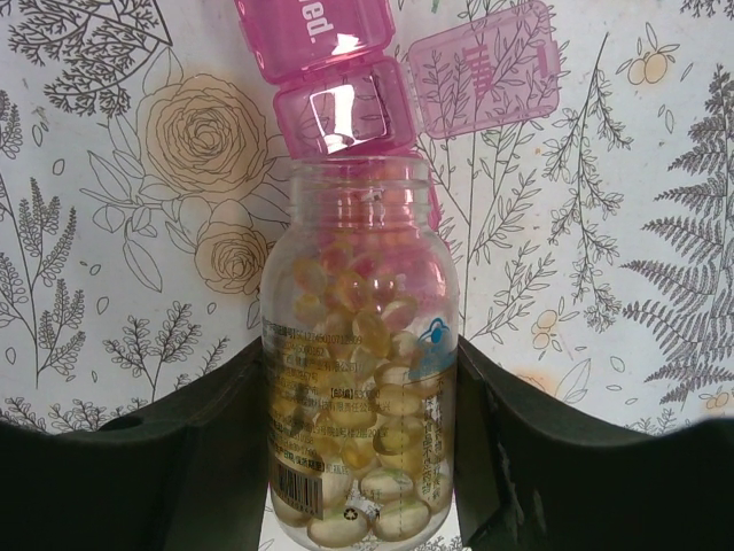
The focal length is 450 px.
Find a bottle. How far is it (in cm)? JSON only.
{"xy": [360, 289], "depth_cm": 9.8}
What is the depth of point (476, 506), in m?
0.099
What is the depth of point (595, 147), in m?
0.173
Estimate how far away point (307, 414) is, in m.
0.100
